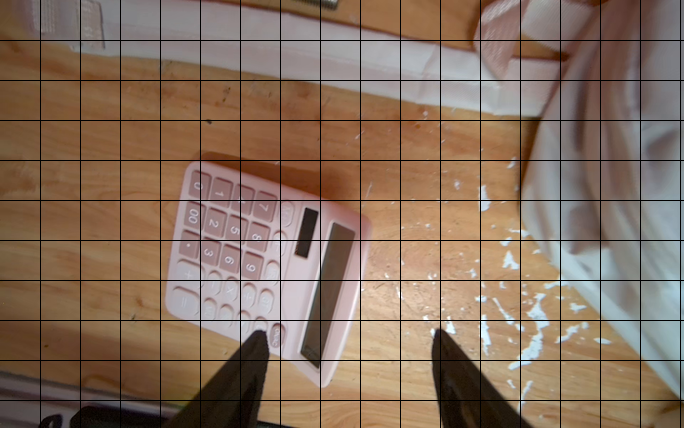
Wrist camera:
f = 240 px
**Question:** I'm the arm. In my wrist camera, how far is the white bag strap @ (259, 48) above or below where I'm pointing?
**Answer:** Up by 4.1 in.

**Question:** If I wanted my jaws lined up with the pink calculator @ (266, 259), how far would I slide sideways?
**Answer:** Left by 2.3 in.

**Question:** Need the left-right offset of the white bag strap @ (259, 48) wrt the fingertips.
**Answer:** Left by 2.4 in.

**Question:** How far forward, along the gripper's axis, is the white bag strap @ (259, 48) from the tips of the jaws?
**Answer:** 5.7 in.

